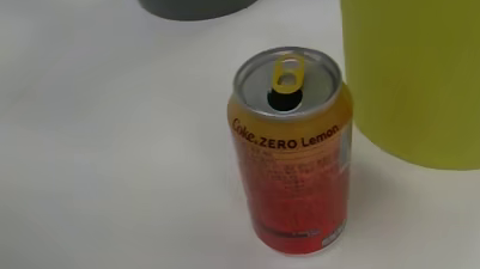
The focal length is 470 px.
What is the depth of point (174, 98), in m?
0.426
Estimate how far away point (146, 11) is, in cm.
52.4
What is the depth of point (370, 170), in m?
0.353
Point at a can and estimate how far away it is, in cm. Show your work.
Pixel: (290, 153)
Opposite edges: (236, 151), (350, 151)
Span in the image = 350 - 236 = 114 px
Actual span ≈ 6.0 cm
Depth = focal length × actual span / span in the image = 470 × 6.0 / 114 = 24.7 cm
